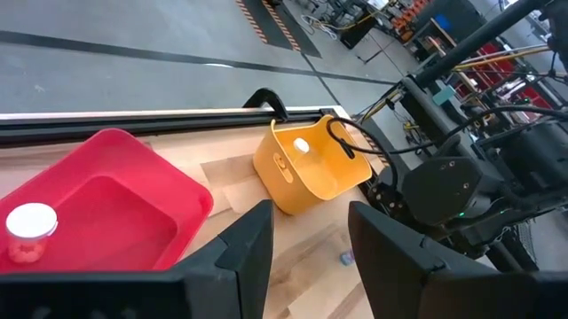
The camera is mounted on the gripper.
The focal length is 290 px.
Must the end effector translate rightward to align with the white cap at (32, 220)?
No.
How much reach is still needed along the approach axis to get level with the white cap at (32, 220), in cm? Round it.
7 cm.
